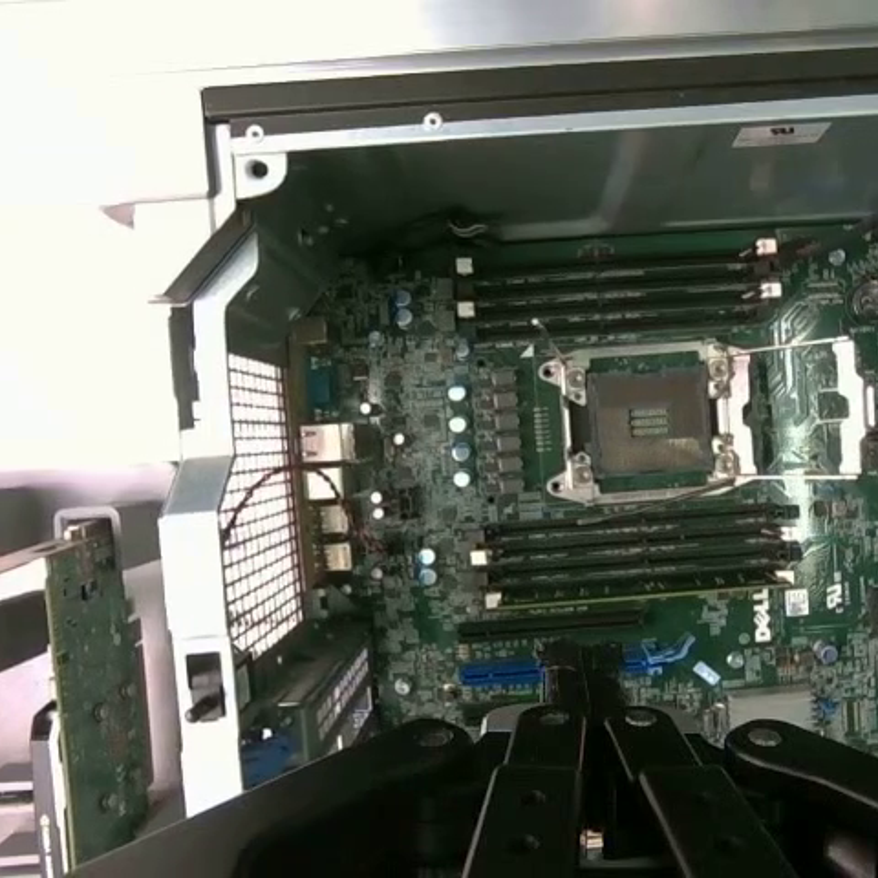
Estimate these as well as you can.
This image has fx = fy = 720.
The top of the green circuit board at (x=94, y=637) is 7.7 cm above the tabletop.
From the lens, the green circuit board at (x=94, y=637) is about 31.0 cm away.
